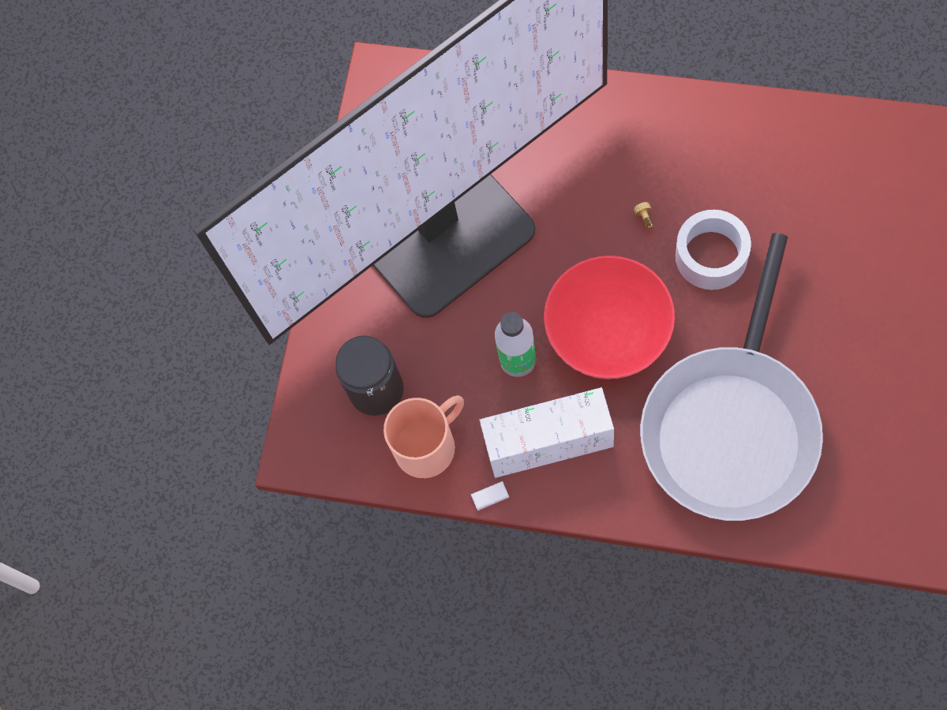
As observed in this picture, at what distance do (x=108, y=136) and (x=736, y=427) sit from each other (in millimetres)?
1611

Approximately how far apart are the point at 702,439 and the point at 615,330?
19.7 centimetres

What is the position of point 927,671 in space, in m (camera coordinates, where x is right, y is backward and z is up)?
(0.788, -2.505, -0.550)

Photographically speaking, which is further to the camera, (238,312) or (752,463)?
(238,312)

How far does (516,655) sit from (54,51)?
1.603 m

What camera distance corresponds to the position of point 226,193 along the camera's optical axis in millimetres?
2922

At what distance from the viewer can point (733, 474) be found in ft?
6.373

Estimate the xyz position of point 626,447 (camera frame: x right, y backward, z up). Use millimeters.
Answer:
(210, -1971, -127)

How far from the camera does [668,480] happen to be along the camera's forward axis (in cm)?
193.1

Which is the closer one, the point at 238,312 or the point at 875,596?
the point at 875,596

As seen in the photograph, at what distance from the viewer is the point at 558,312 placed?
2.013 m

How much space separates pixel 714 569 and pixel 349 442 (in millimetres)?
883

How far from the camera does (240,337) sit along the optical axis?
2817mm

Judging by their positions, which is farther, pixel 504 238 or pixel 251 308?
pixel 504 238

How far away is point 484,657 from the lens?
2.577 m

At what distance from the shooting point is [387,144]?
68.86 inches

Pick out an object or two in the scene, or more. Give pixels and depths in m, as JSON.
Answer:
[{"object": "monitor", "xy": [413, 170], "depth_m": 1.850}, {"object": "jar", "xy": [369, 375], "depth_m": 1.899}]

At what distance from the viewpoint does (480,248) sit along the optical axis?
6.808 ft
